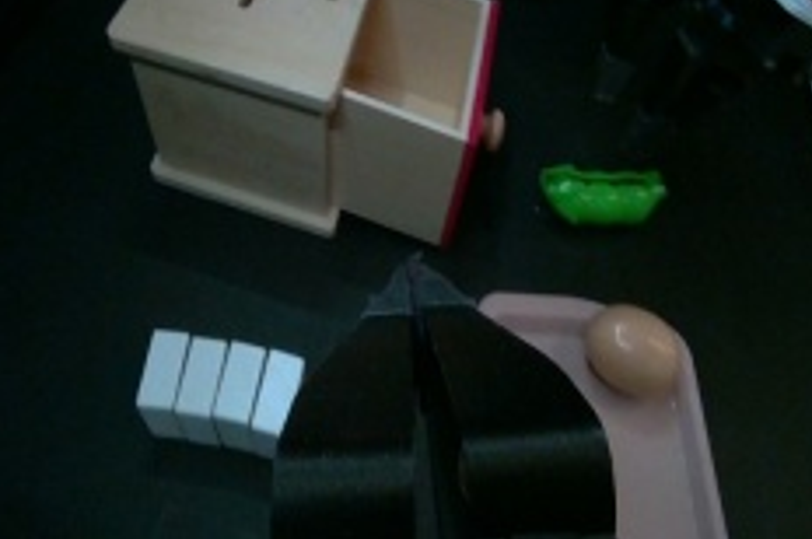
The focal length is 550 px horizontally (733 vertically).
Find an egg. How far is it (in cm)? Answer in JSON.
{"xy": [631, 351], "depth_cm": 32.6}
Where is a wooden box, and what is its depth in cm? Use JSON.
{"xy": [292, 75], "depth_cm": 32.3}
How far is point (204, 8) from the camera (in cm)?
34.6
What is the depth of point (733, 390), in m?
0.360
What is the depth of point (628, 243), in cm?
41.0
